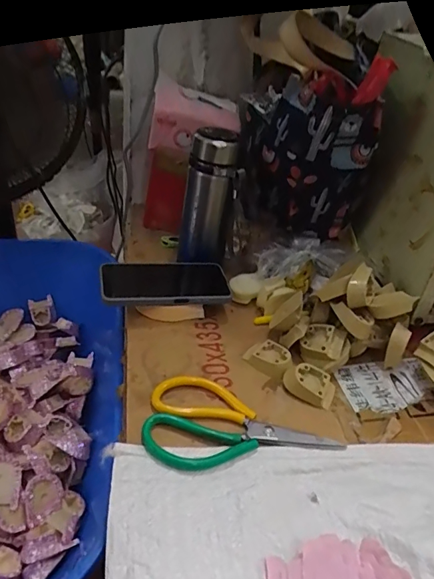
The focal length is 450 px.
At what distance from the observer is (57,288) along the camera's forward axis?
92.8 cm

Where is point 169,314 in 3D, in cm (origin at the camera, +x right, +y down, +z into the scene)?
(-5.9, 3.1, 56.0)

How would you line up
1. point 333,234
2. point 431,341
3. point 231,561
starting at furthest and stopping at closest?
point 333,234 → point 431,341 → point 231,561

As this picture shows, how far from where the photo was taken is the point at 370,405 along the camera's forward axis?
0.497 meters

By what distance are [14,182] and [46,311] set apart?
0.783ft

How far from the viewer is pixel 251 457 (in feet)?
1.406

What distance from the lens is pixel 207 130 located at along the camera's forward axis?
1.872 feet

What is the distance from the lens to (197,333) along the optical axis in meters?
0.558

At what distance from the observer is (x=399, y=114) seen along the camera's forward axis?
1.867 feet

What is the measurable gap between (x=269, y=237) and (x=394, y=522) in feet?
1.413

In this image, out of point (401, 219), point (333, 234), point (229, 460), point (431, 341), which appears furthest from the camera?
point (333, 234)

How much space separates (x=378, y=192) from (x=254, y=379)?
0.324 m

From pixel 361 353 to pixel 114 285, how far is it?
343 mm

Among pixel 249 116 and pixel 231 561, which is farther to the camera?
pixel 249 116

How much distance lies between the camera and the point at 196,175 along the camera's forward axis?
0.585 m

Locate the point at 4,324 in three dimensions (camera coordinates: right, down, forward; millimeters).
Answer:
(-373, 61, 792)

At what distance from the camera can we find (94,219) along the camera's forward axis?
1.317m

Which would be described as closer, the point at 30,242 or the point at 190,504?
the point at 190,504

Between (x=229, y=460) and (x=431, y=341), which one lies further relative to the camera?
(x=431, y=341)

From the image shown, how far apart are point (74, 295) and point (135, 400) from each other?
55.0 cm

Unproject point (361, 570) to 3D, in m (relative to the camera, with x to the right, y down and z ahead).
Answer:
(0.107, 0.207, 0.332)

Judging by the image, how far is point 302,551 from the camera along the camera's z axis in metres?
0.357

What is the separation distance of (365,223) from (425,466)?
36.2 centimetres
